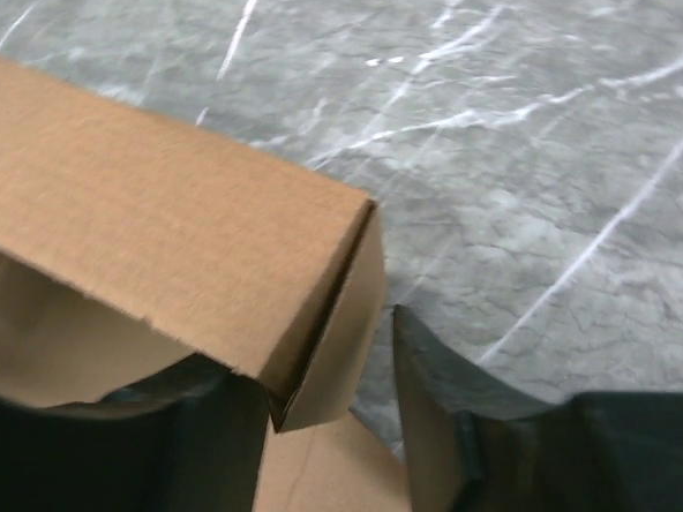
pixel <2, 103> z distance from camera (centimeters) = 10.8
range to pixel <577, 346> (centimeters) = 17.5
pixel <549, 84> depth from viewpoint (centimeters) = 19.3
pixel <275, 499> depth (from camera) (centimeters) = 17.9
proximity winner pixel <72, 218> vs pixel <660, 431> = pixel <660, 431>
pixel <240, 64> z-depth (centimeters) = 21.9
Euclidean distance pixel <660, 431> to pixel <549, 84> (centimeters) = 19.5
